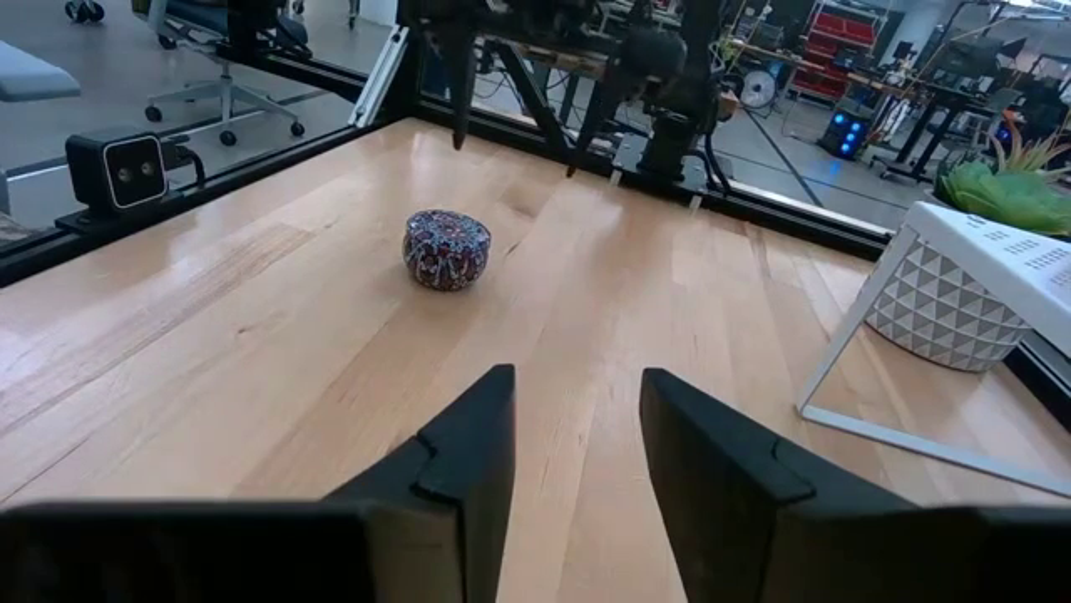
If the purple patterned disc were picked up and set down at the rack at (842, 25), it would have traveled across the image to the right.
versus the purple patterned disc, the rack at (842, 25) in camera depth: farther
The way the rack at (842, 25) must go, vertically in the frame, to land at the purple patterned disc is down.
